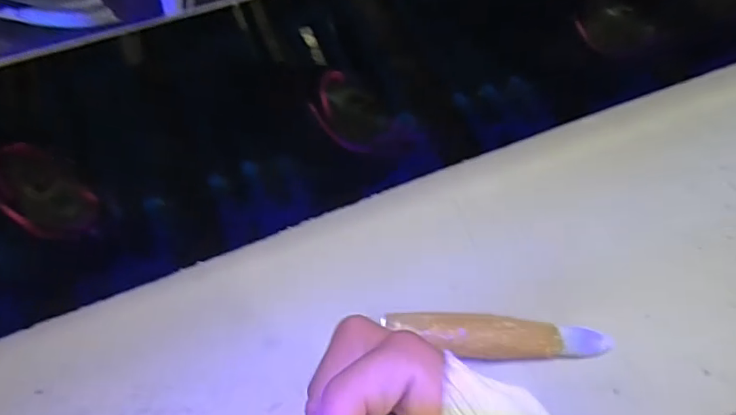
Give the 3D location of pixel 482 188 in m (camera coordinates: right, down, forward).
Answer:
(0.099, -0.016, 0.444)

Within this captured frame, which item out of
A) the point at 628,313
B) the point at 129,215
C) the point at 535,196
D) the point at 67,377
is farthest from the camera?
the point at 129,215

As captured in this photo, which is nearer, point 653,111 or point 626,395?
point 626,395

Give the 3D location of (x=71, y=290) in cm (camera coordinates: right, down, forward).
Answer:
(-26.3, 7.4, 45.0)

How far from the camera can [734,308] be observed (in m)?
0.408

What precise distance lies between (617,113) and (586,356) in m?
0.243

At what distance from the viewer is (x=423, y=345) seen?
166 mm

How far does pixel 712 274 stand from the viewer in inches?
16.68

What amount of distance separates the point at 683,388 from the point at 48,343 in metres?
0.464

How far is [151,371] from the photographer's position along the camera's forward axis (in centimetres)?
37.0

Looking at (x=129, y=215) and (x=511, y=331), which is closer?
(x=511, y=331)

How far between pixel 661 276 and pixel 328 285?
270 mm

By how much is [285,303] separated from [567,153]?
0.942 feet

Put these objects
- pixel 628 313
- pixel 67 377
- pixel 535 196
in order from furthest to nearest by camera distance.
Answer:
pixel 535 196
pixel 628 313
pixel 67 377

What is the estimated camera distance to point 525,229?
43.5 centimetres

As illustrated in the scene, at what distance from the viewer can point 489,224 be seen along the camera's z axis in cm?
43.2

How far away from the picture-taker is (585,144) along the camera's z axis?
1.574 feet

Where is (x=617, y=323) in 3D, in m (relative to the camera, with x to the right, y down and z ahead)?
(0.194, 0.090, 0.400)

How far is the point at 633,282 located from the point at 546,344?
10.3 cm

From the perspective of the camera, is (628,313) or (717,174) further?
(717,174)

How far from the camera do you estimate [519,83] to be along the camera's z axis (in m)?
0.611

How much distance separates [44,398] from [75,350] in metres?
0.036

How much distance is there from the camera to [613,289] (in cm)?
41.5
